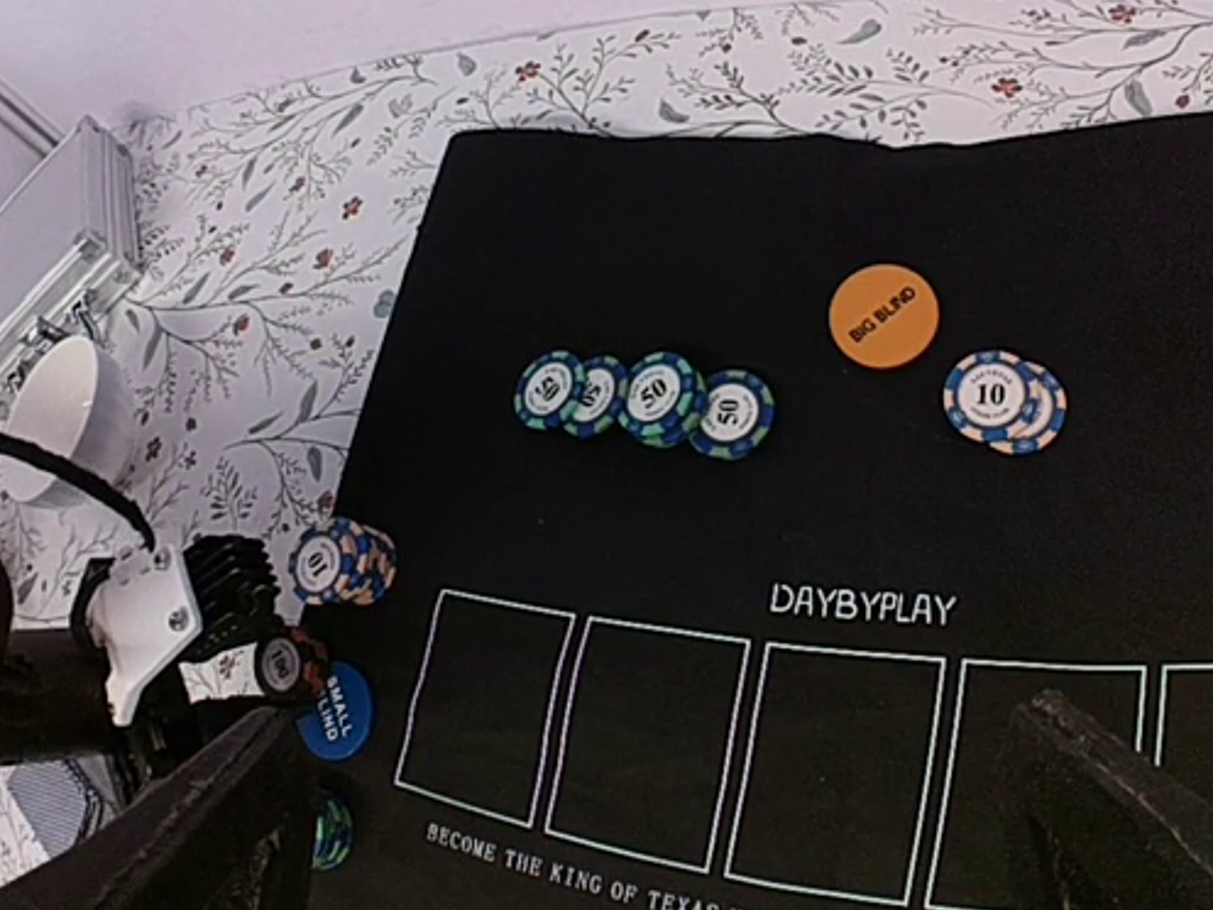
<question>When adding a border on one side to centre the orange Big Blind disc, which side gets the border, left or right?</question>
<answer>Right.</answer>
<question>With col = int(2 * x / width), which index would the smooth white bowl seen at (99, 429) get, column 1 or column 0?</question>
<answer>Column 0.</answer>
<question>After a left-right mirror of this image, would the orange Big Blind disc sit in the right or left half?</question>
<answer>Left.</answer>
<question>Would the right arm have the shorter reach to the smooth white bowl seen at (99, 429), if arms stood at the photo's left and right edges?</question>
<answer>No.</answer>
